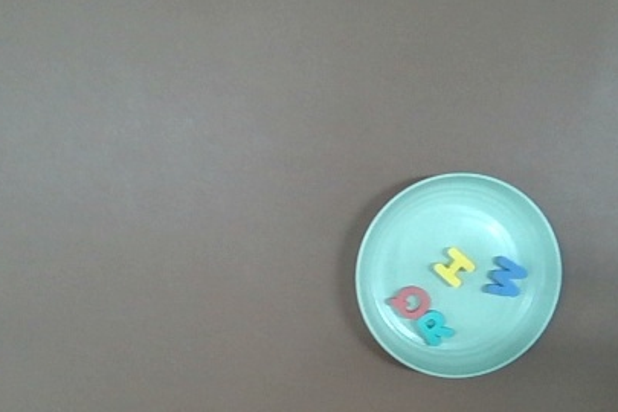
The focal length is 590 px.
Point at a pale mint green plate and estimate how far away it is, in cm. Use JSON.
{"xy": [475, 212], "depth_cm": 58.3}
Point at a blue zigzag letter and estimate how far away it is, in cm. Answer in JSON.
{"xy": [501, 287], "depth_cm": 58.7}
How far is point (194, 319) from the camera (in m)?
0.595
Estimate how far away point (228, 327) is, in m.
0.597
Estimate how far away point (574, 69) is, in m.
0.573
